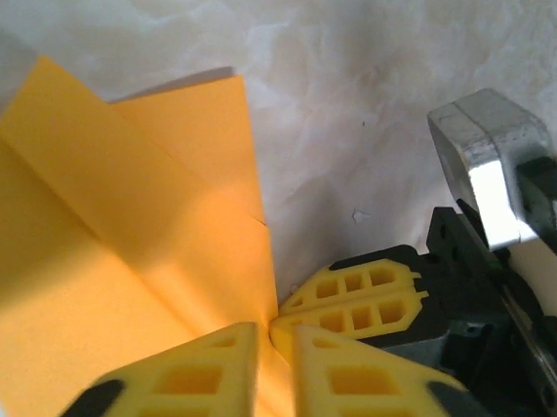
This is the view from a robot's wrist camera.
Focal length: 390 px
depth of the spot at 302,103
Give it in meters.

Approx. 0.156 m

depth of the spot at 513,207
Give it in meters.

Approx. 0.114 m

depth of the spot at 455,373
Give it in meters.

Approx. 0.149 m

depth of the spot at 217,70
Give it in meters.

Approx. 0.125 m

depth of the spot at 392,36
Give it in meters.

Approx. 0.188 m

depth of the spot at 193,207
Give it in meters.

Approx. 0.128 m

